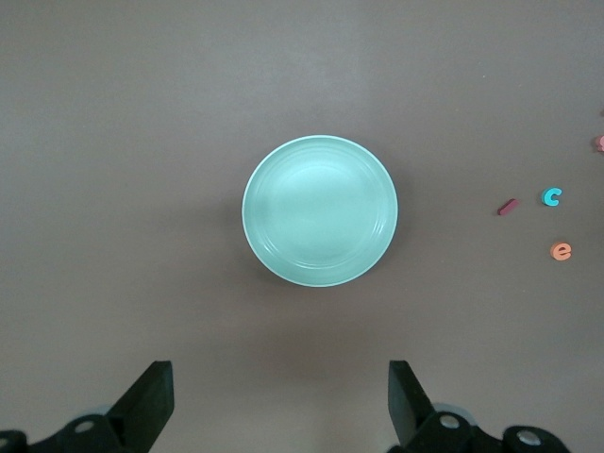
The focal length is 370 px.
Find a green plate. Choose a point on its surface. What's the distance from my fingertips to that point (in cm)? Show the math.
Where the fingertips would meet: pixel (282, 368), depth ≈ 16.4 cm
Green plate: pixel (319, 211), depth ≈ 48.6 cm
Forward = object depth - fingertip depth = 48.6 - 16.4 = 32.2 cm
Right of the fingertips ≈ 2.9 cm
Down from the fingertips ≈ -8.7 cm
Total distance = √(forward² + right² + down²) = √(32.2² + 2.9² + (-8.7)²) = 33.5 cm
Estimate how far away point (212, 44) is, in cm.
43.4
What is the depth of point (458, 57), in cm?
44.4
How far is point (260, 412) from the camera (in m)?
0.571
